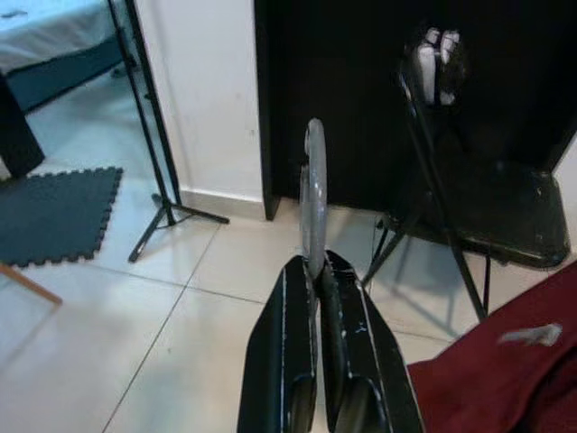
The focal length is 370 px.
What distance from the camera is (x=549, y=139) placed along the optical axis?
0.939 metres

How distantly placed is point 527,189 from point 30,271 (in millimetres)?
1388

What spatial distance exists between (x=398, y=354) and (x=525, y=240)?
2.739ft

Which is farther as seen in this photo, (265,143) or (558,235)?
(265,143)

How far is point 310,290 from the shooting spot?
0.271ft

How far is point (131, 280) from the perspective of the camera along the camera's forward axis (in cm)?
111.8

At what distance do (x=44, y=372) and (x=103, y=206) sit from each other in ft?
1.948

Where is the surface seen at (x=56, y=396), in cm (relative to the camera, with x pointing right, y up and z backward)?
(-55.3, -42.9, -88.1)

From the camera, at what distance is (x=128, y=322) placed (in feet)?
3.344

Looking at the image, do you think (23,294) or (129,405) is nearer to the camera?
(129,405)

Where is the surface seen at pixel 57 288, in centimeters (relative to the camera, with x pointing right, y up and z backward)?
(-68.0, -21.1, -108.6)

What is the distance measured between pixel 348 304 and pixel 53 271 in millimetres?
1283

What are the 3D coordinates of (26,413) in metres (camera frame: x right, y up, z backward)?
(-0.602, -0.454, -0.855)

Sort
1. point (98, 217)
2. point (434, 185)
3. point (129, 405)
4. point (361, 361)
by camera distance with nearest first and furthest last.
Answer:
point (361, 361), point (434, 185), point (129, 405), point (98, 217)

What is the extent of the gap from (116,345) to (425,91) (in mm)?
969

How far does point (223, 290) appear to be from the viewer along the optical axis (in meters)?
1.111

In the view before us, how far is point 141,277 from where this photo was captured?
1125 millimetres

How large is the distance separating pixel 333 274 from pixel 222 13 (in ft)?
3.321

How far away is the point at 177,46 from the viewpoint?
1017 mm

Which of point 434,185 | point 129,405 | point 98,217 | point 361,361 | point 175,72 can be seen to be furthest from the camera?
point 98,217

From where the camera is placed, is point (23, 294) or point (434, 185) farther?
point (23, 294)

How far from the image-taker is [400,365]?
7.0 cm

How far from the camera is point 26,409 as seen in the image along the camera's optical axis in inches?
33.88
